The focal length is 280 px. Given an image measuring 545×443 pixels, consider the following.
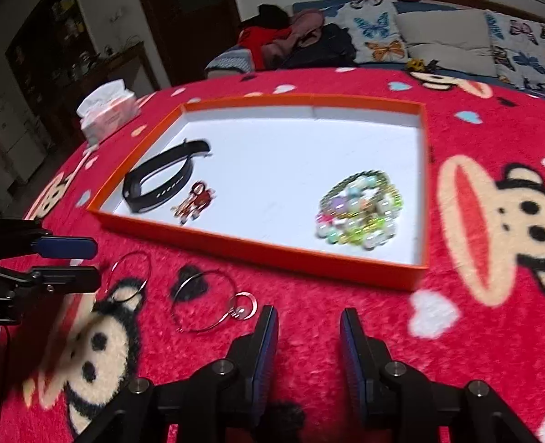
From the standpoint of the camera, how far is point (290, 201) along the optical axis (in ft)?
0.72

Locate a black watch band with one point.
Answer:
(161, 182)

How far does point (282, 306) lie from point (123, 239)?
173mm

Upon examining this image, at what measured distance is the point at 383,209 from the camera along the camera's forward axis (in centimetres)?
18.6

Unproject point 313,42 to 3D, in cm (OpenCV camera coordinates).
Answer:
(18.9, -97.0, 127.6)

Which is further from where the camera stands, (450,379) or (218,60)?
(218,60)

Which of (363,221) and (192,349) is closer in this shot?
(192,349)

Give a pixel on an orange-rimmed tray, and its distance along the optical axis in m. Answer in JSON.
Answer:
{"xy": [261, 251], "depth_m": 0.171}

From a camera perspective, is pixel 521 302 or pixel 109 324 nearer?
pixel 521 302

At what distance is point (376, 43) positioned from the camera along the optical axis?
1265 mm

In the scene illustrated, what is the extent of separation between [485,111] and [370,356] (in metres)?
0.34

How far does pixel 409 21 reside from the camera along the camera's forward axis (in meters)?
1.17

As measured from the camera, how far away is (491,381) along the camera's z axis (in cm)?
9.8

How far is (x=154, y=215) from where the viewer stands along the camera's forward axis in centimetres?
25.2

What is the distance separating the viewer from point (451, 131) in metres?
0.24

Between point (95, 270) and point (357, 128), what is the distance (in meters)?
0.27

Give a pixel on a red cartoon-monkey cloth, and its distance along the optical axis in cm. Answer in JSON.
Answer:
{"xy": [511, 208], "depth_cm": 16.4}

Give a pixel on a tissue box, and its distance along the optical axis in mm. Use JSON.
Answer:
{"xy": [108, 114], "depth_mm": 443}

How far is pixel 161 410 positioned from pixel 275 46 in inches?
60.38

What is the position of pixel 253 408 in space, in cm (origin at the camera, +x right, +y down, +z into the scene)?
(-0.7, 5.1, 6.5)

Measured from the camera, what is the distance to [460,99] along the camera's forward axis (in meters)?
0.28
